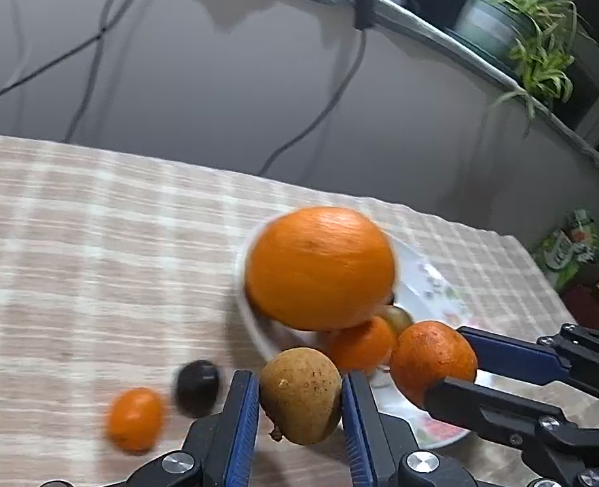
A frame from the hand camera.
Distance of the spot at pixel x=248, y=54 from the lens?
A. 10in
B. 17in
B. 17in
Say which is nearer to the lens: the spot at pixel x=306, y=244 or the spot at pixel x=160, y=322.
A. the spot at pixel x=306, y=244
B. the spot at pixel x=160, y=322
A. the spot at pixel x=306, y=244
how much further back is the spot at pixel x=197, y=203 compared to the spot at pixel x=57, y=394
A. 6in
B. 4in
A. 6in
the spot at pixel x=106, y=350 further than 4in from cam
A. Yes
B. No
A. Yes
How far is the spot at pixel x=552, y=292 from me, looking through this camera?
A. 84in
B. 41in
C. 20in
C. 20in
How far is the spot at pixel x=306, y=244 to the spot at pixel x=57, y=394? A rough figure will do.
5in
